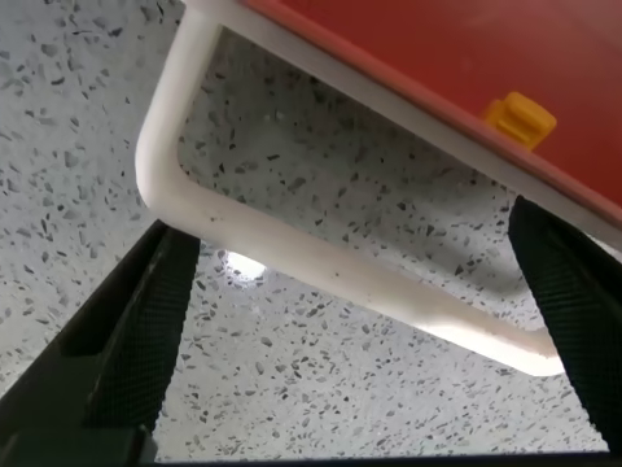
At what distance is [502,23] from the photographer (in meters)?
0.121

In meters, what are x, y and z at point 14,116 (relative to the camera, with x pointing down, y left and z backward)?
(-0.033, 0.084, -0.119)

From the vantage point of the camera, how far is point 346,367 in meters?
0.169

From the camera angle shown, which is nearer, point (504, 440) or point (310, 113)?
point (310, 113)

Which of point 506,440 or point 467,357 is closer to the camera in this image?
point 467,357

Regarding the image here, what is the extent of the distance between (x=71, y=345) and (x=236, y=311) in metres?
0.080

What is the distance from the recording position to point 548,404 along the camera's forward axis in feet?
0.626

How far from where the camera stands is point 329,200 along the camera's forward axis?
139mm

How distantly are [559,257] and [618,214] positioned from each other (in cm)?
1.5

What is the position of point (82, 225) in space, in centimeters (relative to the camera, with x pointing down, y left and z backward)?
(-0.3, 7.3, -13.4)

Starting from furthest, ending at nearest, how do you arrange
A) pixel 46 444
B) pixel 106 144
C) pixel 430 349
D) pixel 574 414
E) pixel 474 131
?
1. pixel 574 414
2. pixel 430 349
3. pixel 106 144
4. pixel 474 131
5. pixel 46 444

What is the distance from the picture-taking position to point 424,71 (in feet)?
0.406

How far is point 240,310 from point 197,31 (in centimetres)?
9.7

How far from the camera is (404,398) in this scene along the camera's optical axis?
7.08 inches

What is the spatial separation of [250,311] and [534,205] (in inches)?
3.92

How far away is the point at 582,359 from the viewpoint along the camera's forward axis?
88mm

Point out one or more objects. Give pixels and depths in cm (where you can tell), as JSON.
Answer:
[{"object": "white handle", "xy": [306, 253], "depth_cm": 11.1}, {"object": "red drawer", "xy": [588, 90], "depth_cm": 13.1}, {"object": "tabletop", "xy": [244, 267]}]

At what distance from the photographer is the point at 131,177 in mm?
129
